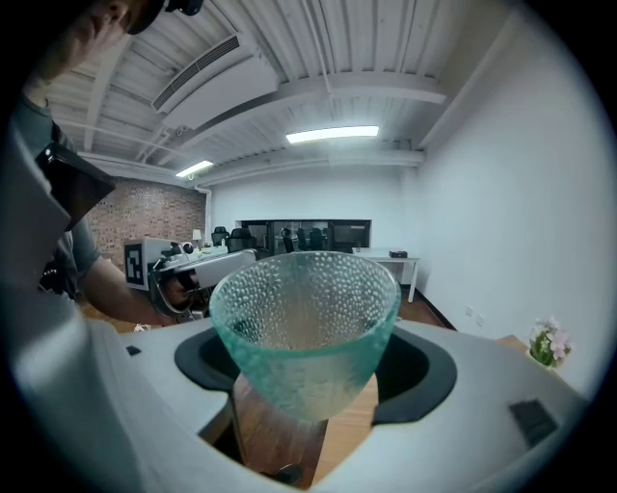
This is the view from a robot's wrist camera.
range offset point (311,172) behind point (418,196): 3.1 ft
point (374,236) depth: 9.4 ft
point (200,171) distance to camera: 11.0 ft
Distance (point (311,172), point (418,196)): 7.3 ft
